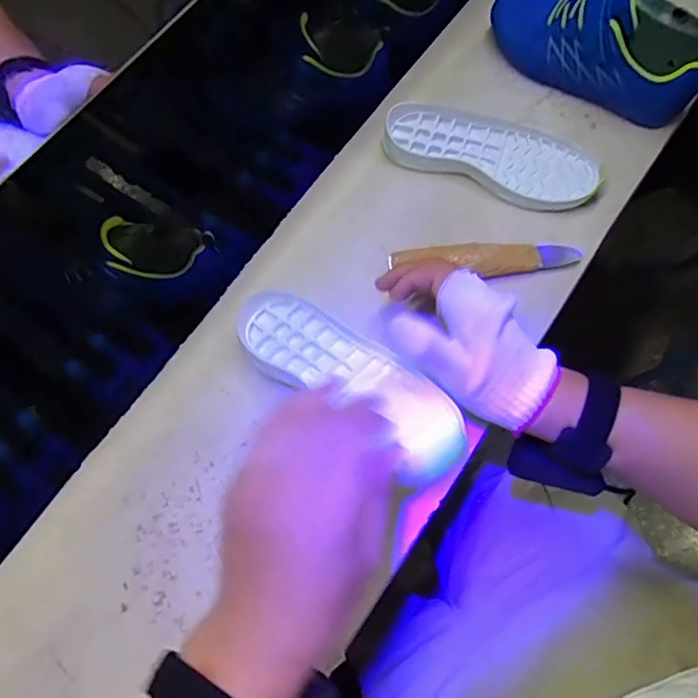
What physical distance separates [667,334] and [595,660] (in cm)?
89.1

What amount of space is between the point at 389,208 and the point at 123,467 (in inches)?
13.14

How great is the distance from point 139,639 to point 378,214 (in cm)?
40.6

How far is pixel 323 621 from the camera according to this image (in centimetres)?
27.3

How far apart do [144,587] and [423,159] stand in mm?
446

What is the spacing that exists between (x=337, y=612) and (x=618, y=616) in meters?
0.332

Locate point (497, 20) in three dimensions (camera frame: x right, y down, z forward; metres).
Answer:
(0.155, -0.343, 0.560)

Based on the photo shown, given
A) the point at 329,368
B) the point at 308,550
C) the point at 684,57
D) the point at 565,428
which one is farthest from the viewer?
the point at 684,57

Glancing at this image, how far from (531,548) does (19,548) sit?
449 mm

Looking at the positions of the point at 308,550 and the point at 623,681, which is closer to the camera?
the point at 308,550

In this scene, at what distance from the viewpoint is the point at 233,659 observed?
0.259 meters

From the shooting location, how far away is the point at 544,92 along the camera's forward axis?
54.9cm

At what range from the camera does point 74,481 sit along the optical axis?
0.442m

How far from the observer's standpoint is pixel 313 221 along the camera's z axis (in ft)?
1.698

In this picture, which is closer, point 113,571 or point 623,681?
point 113,571

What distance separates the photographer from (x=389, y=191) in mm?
522

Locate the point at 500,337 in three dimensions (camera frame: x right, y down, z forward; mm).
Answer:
(108, -8, 382)

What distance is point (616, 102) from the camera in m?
0.520

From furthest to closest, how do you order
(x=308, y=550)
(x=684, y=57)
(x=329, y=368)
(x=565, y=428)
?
(x=684, y=57), (x=329, y=368), (x=565, y=428), (x=308, y=550)

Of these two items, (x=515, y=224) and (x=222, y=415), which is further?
(x=515, y=224)

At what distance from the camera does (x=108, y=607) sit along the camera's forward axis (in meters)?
0.405

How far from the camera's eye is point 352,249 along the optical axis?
1.660 ft

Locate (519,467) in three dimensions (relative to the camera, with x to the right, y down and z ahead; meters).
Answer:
(0.142, 0.098, 0.444)
